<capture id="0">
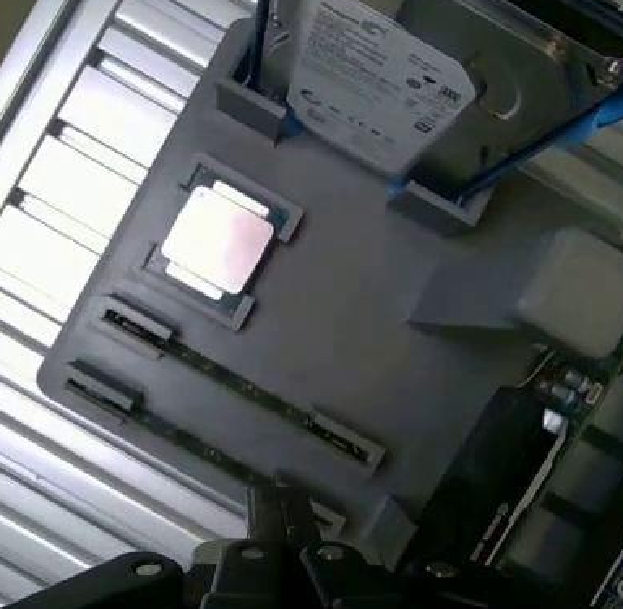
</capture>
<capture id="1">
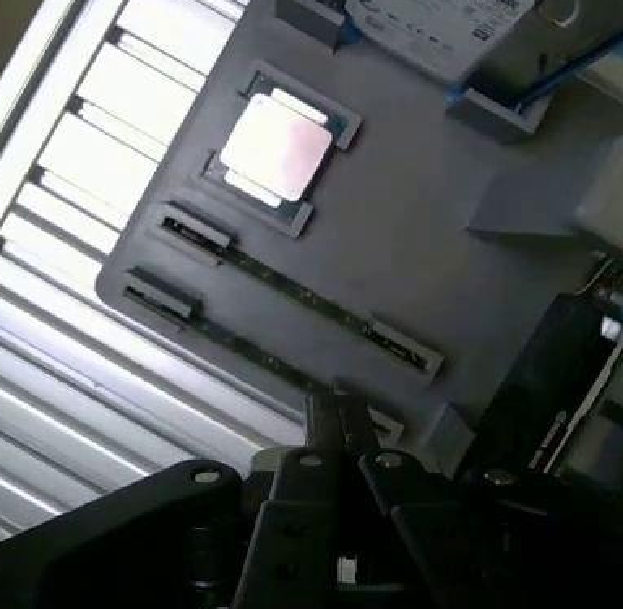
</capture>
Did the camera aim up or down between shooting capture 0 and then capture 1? down
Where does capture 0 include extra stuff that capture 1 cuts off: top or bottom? top
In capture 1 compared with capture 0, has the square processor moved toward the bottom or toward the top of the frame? toward the top
